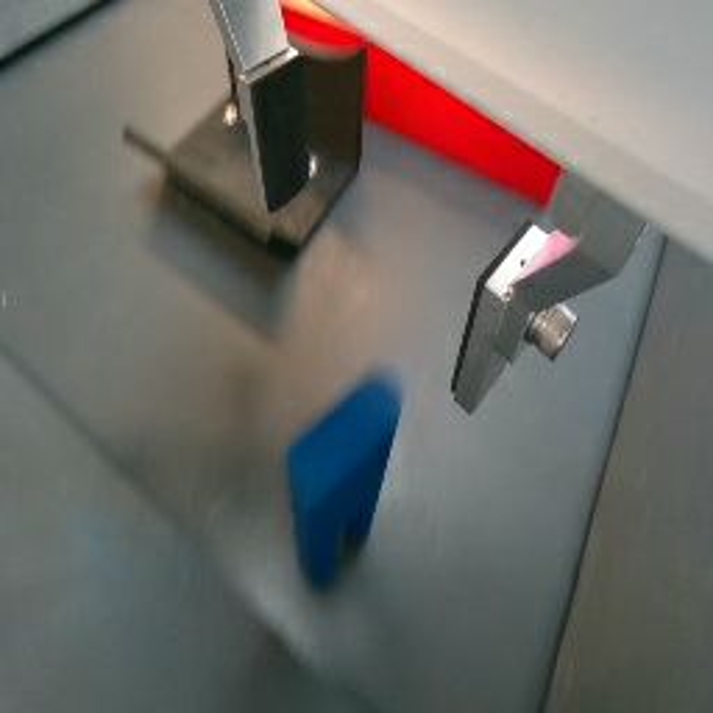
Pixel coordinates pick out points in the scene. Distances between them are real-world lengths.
Tell me how far it is between the spot at column 199, row 502 and the spot at column 667, row 563. Answer in a sentence. Going straight from the spot at column 199, row 502 to the spot at column 667, row 563 covers 8.5 inches.
I want to know how far the spot at column 667, row 563 is from the camera. Answer in a sentence. Measured from the camera, the spot at column 667, row 563 is 7.2 inches away.
Could you estimate how far the spot at column 68, row 165 is from the camera? Answer in a sentence. The spot at column 68, row 165 has a depth from the camera of 12.4 inches.
At what distance from the camera does the spot at column 683, row 686 appear? Answer in a sentence. The camera is separated from the spot at column 683, row 686 by 6.2 inches.
